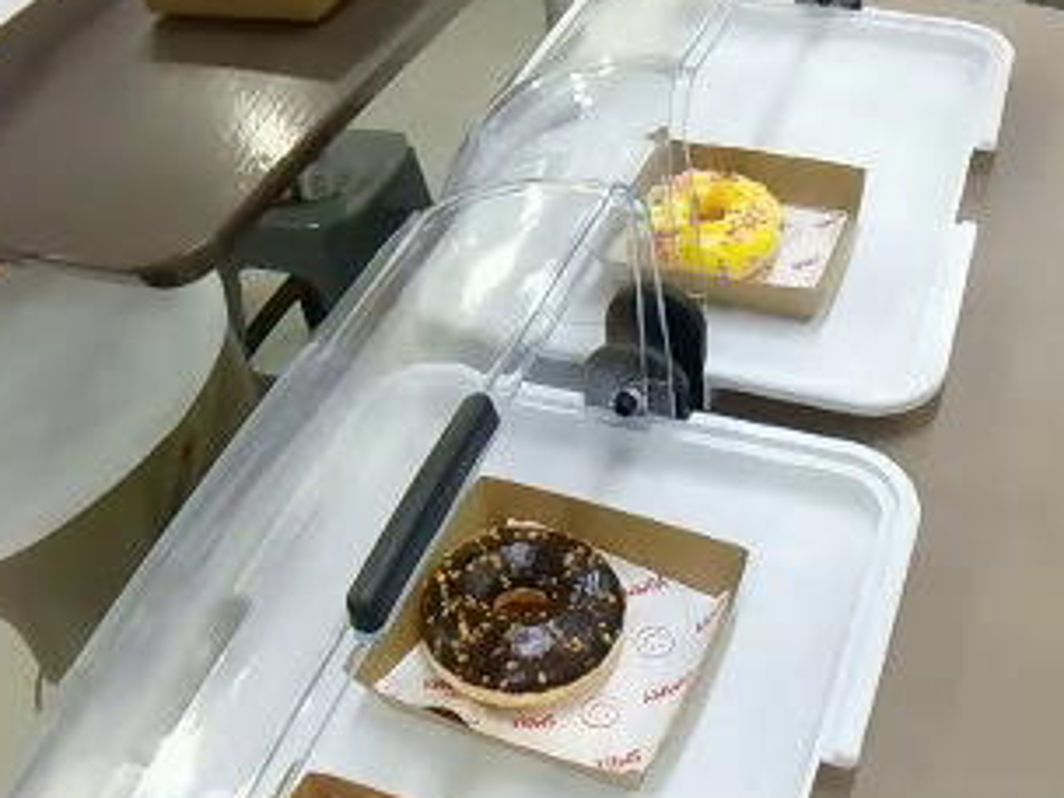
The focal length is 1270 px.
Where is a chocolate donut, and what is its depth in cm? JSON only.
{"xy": [523, 610], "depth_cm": 56.2}
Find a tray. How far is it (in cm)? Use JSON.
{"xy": [110, 138], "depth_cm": 55.0}
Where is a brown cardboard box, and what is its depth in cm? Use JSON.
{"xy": [684, 558], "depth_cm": 59.3}
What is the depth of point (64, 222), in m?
0.507
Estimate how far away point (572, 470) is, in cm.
64.5
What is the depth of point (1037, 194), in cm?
81.7
